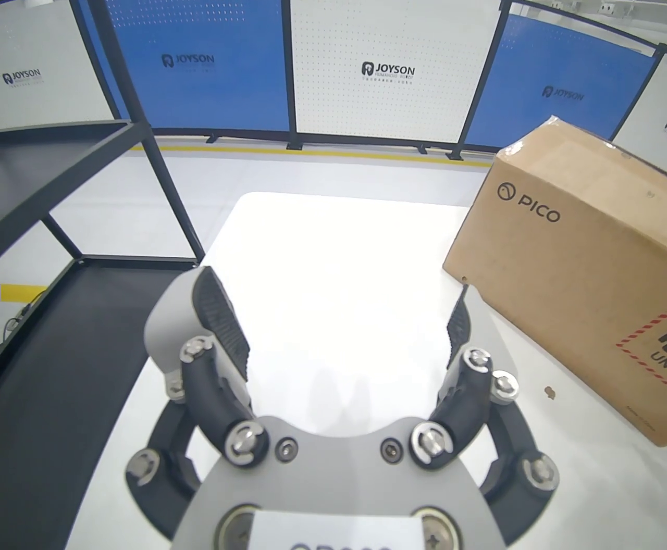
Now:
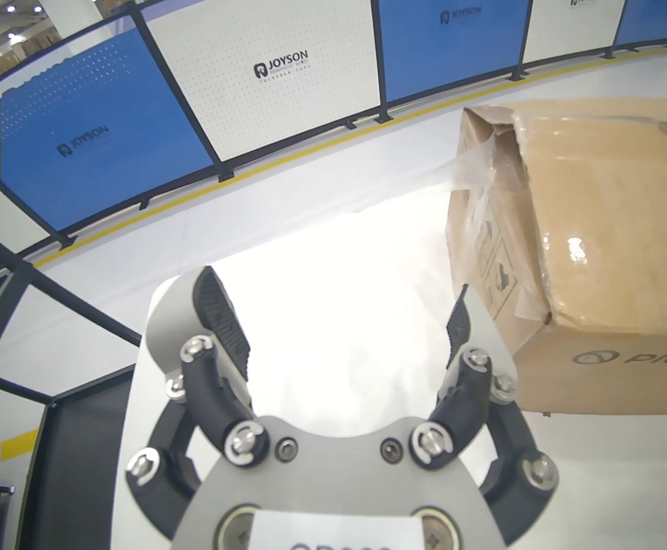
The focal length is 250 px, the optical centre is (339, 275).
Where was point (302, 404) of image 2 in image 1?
[352, 319]
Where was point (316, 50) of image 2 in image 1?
[423, 71]
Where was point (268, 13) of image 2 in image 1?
[397, 22]
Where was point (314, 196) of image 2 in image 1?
[366, 196]
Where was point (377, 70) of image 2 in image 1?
[467, 112]
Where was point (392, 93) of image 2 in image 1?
[471, 138]
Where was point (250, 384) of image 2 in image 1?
[311, 289]
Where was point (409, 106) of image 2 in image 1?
[482, 155]
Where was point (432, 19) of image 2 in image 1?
[535, 89]
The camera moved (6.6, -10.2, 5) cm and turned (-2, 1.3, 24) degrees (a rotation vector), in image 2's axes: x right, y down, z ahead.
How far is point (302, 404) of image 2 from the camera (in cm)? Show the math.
Match in image 1: (352, 319)
Lens distortion: small
With the camera's turn undone = (352, 319) rotated by (2, -1.3, -24) degrees = (361, 302)
Parallax in y = 302 − 404 = -102 px
Pixels from centre = 302 − 275 = 27 px
Depth = (focal length × move down − pixels from centre × move ahead) / parallax = (250 × (-10.2) − 27 × 5) / (-102) = (-2550 − 135) / (-102) = -2685 / (-102) = 26.3 cm
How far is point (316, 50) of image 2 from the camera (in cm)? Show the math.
Match in image 1: (423, 71)
Lens distortion: too large to triangulate
Depth ≈ 173.3 cm
